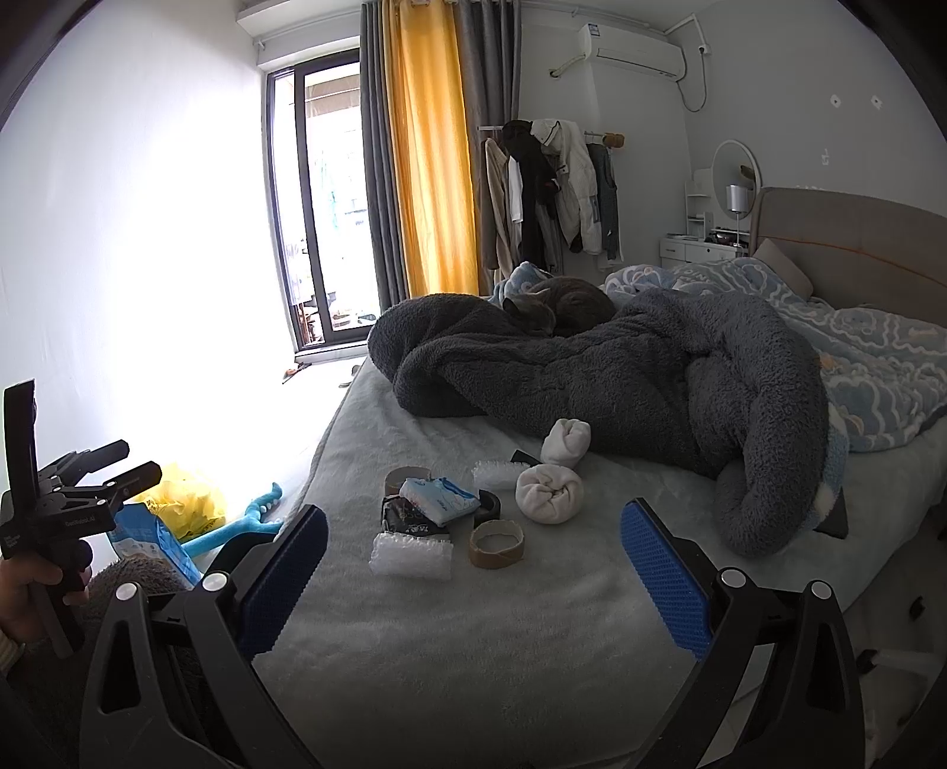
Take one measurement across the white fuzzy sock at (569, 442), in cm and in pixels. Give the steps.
Real size: about 4.9 cm
Edges: (546, 438), (588, 446)
Size in the image = sqrt((588 - 546)^2 + (446 - 438)^2) = 43 px
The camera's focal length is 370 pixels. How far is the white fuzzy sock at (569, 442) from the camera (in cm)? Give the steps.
Depth = focal length * real size / size in the image = 370 * 4.9 / 43 = 42.2 cm
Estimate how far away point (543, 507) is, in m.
0.321
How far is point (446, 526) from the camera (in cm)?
33.8
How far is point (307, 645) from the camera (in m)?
0.218
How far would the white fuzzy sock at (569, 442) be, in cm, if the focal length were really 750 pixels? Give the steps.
Depth = focal length * real size / size in the image = 750 * 4.9 / 43 = 85.5 cm
